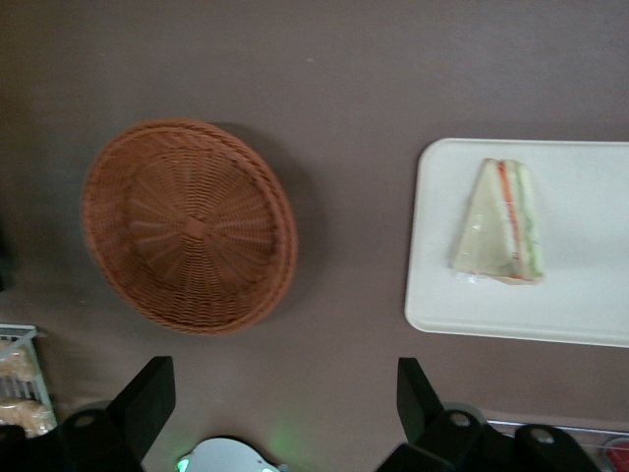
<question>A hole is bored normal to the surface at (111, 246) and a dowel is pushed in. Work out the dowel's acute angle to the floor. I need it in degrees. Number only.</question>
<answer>33</answer>
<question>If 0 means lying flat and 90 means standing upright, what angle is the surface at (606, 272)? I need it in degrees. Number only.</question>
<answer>0</answer>
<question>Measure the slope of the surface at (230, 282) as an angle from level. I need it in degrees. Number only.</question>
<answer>5</answer>
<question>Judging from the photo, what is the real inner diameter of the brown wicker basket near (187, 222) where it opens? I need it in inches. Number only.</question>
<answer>10.8</answer>
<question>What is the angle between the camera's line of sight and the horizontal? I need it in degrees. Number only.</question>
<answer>69</answer>
